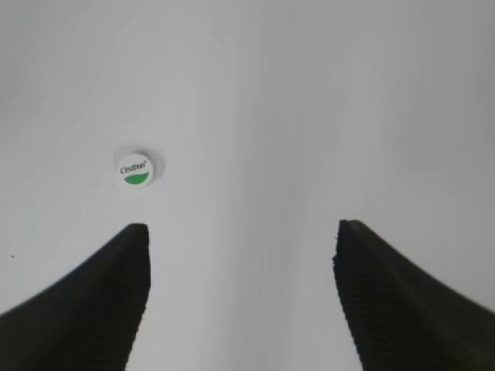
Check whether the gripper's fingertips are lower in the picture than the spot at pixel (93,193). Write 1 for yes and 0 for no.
1
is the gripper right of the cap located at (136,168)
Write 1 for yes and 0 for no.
1
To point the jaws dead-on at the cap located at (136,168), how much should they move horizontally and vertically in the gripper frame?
left: 8.8 cm, down: 5.6 cm
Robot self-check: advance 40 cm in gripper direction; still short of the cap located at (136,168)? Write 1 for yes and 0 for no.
0
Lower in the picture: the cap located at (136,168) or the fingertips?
the fingertips
